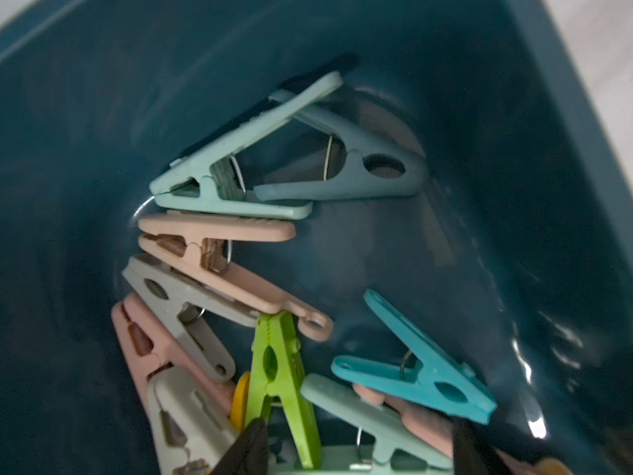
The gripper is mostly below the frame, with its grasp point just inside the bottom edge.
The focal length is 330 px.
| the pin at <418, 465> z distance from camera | 4.5in |
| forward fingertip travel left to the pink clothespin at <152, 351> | 1.2in |
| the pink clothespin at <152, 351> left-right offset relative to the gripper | left by 3.0in |
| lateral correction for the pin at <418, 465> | right by 0.8in |
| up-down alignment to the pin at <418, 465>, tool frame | down by 0.9in |
